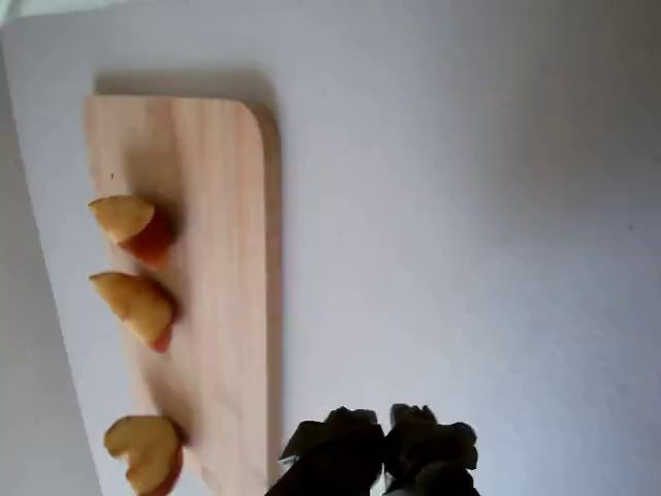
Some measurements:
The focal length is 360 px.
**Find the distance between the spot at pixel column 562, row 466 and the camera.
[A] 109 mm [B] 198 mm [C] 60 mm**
A

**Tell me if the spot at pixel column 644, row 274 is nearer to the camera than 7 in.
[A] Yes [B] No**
A

